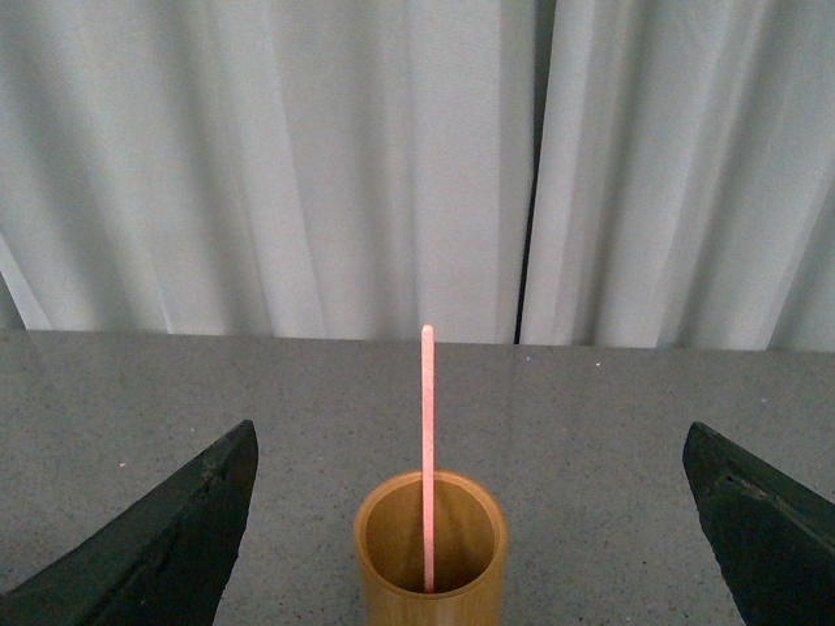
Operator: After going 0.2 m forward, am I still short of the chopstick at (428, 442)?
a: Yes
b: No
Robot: b: No
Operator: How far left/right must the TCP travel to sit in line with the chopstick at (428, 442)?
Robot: Left: 0.003 m.
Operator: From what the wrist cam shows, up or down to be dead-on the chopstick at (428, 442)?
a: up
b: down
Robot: b: down
